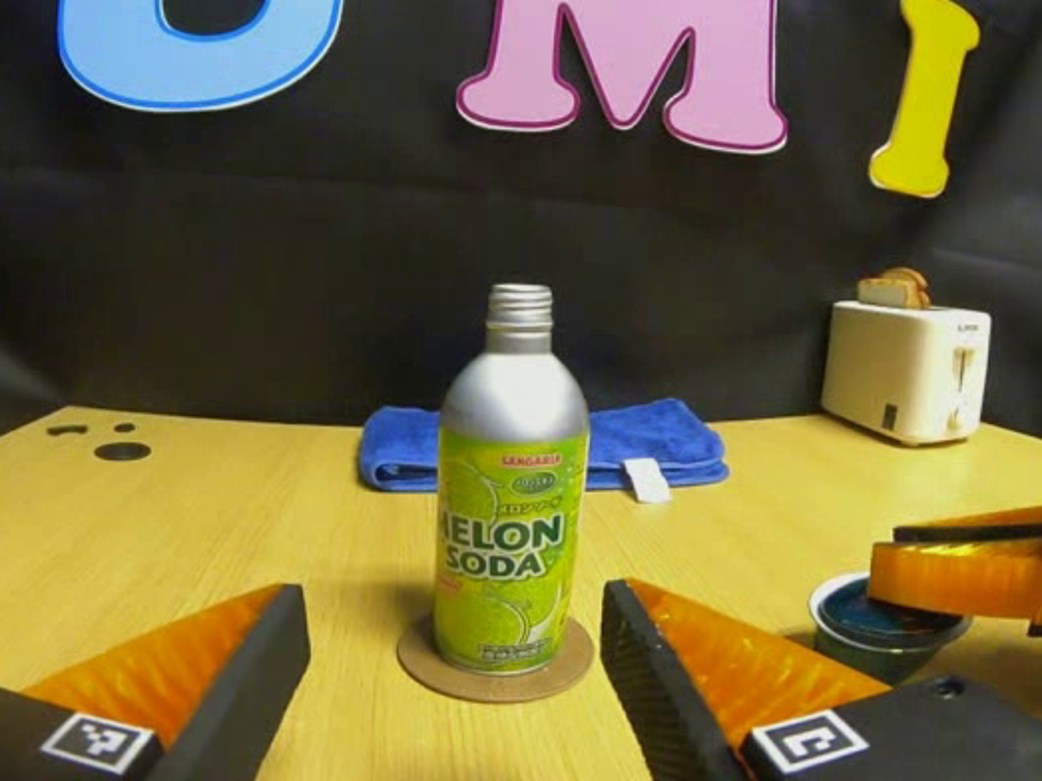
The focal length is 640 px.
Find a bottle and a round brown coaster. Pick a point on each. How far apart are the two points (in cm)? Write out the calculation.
Bottle: at (513, 413), depth ≈ 22.5 cm
Round brown coaster: at (461, 682), depth ≈ 22.9 cm
Gap across the image ≈ 14.2 cm
Depth gap = 22.9 − 22.5 = 0.4 cm
Straight-line distance = √(gap across the image² + depth gap²) = √(14.2² + 0.4²) = 14.2 cm
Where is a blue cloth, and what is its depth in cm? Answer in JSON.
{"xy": [656, 429], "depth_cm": 54.5}
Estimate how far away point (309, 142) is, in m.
0.534
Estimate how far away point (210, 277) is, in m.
0.551
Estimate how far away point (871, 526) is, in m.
0.352
